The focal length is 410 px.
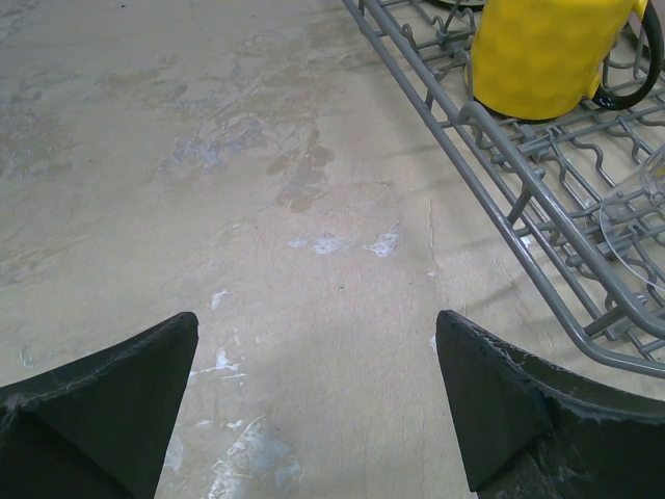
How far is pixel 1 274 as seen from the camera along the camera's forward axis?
9.96 inches

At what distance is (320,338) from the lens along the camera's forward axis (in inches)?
8.93

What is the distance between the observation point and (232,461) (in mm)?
199

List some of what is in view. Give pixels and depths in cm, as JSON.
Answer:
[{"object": "orange-yellow cup", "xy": [546, 53], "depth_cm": 24.6}, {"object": "rack", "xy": [520, 199], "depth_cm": 17.0}]

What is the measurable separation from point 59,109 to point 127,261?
6.59 inches

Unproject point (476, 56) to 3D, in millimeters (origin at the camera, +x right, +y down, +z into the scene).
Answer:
(99, -140, 286)

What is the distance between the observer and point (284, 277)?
0.806 ft

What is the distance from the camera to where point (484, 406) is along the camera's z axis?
0.331 ft

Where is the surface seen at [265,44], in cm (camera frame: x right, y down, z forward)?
(-6.4, -18.4, 35.5)

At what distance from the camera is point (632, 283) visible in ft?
0.759

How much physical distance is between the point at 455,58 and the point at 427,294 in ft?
0.685

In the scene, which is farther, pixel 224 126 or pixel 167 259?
pixel 224 126

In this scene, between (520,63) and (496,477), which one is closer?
(496,477)

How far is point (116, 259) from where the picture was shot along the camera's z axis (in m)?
0.255

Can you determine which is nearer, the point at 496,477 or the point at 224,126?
the point at 496,477

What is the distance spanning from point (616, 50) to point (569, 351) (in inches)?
10.73

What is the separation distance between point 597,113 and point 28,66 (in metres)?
0.471

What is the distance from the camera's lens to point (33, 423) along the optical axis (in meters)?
0.068
